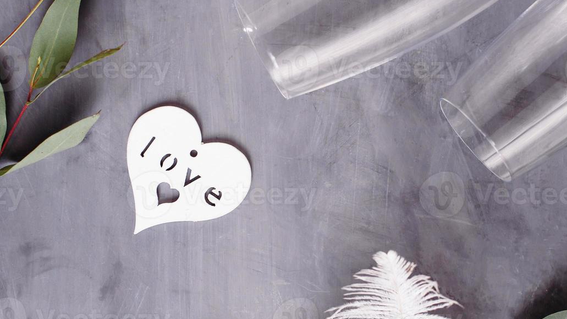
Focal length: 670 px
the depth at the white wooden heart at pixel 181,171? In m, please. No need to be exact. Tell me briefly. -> Maybe 0.40 m.
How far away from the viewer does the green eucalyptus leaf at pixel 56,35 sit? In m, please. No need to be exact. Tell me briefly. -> About 0.38 m from the camera.
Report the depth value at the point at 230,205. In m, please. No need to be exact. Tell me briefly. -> Estimated at 0.40 m.
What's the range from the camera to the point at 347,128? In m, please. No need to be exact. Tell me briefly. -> Somewhere near 0.40 m.
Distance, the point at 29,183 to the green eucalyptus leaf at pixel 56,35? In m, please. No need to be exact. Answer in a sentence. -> They're about 0.09 m apart.
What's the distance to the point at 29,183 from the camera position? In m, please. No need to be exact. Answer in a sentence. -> The camera is 0.40 m from the point at 29,183.
